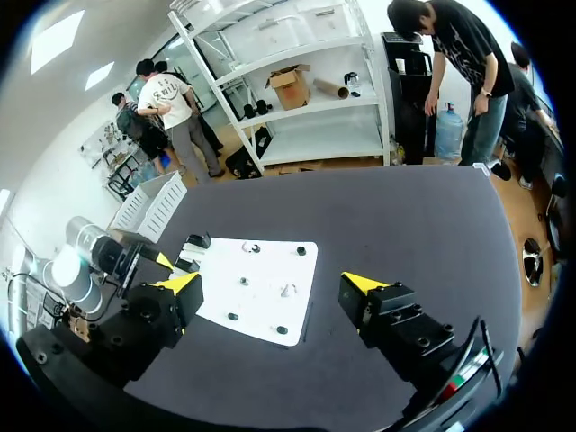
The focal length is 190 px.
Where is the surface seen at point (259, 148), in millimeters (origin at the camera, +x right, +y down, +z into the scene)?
(-167, -594, 1780)

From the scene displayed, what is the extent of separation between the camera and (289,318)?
0.229 m

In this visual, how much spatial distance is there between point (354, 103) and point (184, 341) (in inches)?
53.70

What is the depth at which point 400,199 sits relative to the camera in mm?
283

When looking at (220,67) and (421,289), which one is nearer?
(421,289)

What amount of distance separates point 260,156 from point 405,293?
5.868 ft

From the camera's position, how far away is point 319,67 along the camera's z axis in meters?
1.194

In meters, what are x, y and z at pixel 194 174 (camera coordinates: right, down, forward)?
(-0.829, -0.365, 1.780)

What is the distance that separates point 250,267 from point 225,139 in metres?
2.972

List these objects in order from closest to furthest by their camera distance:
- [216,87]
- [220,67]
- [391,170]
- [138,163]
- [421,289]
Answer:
[421,289], [391,170], [216,87], [220,67], [138,163]

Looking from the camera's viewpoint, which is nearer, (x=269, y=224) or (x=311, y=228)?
(x=311, y=228)

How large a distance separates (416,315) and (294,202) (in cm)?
32.6

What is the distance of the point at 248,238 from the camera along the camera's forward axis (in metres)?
0.357

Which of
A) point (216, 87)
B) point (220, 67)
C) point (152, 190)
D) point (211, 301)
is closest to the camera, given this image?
point (211, 301)

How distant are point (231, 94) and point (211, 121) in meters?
0.927

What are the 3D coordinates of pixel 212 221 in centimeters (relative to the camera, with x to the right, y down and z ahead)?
(-15.1, 2.7, 43.1)

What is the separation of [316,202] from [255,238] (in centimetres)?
13.3

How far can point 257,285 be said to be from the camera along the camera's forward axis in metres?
0.279

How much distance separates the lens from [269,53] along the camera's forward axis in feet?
3.889

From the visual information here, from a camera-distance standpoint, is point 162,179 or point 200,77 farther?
point 200,77

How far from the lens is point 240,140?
8.490 ft

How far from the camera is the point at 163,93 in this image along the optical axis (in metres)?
1.224

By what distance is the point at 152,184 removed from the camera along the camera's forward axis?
628 millimetres
